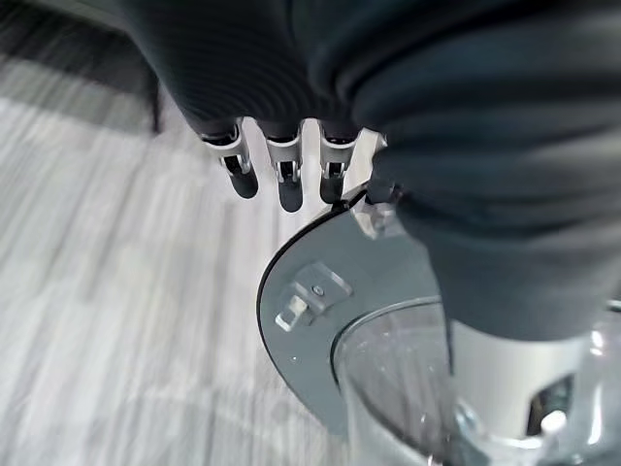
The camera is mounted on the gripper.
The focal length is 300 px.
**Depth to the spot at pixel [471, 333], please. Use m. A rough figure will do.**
0.08 m

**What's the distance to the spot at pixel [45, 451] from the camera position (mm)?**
358 mm

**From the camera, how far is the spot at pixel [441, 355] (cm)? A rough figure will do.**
17 cm

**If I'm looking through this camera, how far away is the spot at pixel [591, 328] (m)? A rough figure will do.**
0.07 m

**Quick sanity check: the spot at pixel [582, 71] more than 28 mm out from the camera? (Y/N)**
Y

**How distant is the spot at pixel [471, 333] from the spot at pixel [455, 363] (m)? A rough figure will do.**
0.02 m

